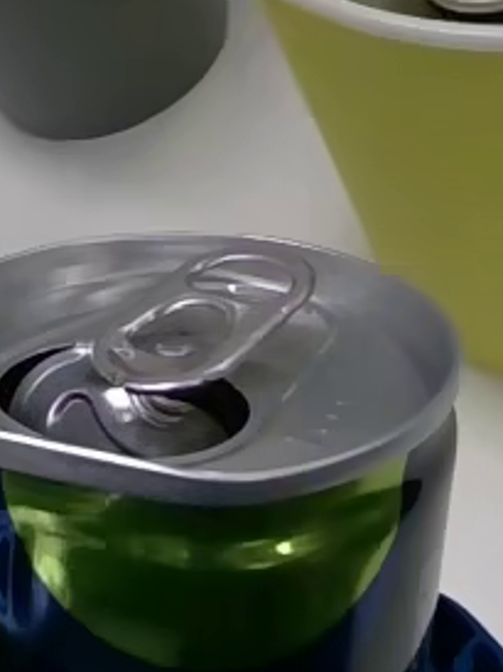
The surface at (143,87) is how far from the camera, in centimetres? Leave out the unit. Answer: 51.0
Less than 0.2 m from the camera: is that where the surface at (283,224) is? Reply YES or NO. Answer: NO.
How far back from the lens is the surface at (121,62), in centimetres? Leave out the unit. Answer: 48.8
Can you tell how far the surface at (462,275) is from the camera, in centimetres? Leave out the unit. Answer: 33.4
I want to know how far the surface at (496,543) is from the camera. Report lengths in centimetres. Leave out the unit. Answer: 38.1
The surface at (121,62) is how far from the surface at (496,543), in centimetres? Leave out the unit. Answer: 29.3
